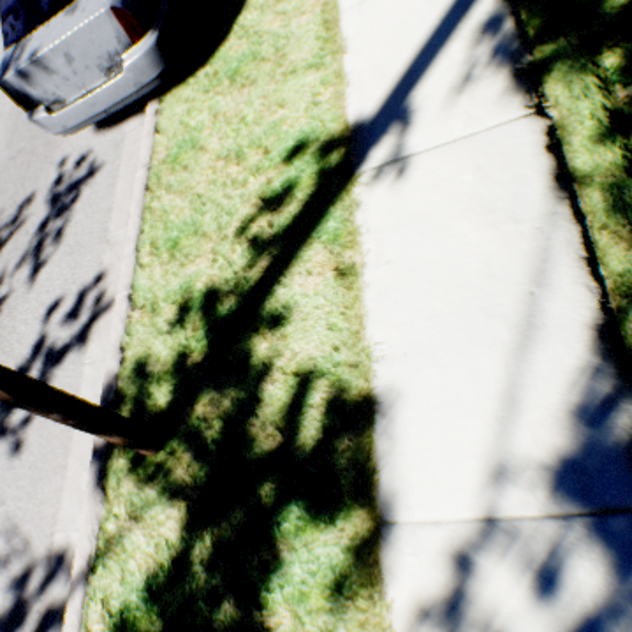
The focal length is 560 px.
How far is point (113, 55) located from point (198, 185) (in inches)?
60.0

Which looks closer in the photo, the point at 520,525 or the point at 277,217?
the point at 520,525

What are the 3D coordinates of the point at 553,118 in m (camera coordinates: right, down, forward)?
(1.31, -1.12, 3.45)

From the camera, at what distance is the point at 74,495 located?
3.93 metres

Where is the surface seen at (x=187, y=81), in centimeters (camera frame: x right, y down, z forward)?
(-128, -229, 535)

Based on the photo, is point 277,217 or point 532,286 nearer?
point 532,286

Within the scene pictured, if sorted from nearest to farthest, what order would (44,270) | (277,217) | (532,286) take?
(532,286) < (277,217) < (44,270)

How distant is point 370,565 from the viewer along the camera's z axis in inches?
111

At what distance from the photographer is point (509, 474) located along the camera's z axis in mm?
2757

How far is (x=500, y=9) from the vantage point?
3.98m

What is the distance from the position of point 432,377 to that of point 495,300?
522mm

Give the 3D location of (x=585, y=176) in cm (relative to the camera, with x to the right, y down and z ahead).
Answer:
(137, -73, 321)

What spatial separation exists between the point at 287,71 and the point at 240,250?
1.72m

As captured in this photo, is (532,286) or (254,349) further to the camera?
(254,349)

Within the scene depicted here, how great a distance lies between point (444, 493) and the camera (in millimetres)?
2828

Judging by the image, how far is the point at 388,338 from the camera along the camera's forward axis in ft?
10.8

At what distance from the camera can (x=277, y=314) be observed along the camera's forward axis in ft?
12.1

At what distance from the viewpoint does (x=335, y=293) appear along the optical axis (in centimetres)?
357

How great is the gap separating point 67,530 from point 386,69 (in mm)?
4056

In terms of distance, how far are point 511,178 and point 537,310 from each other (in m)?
0.84

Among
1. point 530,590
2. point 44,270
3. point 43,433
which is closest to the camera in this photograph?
point 530,590

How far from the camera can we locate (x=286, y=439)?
3.29 m

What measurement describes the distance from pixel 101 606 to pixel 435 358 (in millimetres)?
2501
